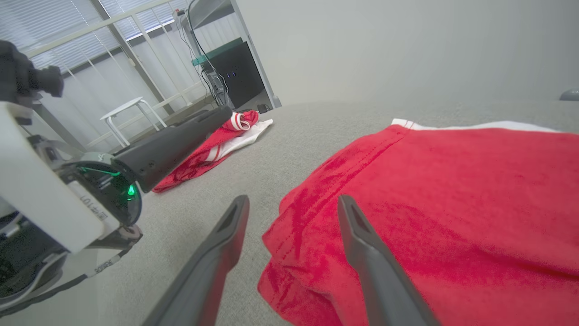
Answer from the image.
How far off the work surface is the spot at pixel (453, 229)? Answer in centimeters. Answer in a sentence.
Measured up from the work surface, the spot at pixel (453, 229) is at 4.5 cm.
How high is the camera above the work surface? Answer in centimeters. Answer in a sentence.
The camera is 13.8 cm above the work surface.
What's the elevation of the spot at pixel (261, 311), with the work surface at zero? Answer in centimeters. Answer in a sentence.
The spot at pixel (261, 311) is 0.0 cm above the work surface.
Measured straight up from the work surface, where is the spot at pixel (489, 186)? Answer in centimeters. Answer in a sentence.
The spot at pixel (489, 186) is 4.5 cm above the work surface.
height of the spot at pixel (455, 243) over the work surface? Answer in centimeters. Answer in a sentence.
Measured up from the work surface, the spot at pixel (455, 243) is at 4.4 cm.
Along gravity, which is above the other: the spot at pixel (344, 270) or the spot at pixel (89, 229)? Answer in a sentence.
The one that's higher is the spot at pixel (89, 229).
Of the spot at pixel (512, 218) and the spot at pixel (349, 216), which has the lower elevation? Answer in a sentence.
The one that's lower is the spot at pixel (512, 218).
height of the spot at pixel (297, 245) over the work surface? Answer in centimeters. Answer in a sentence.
The spot at pixel (297, 245) is 4.8 cm above the work surface.
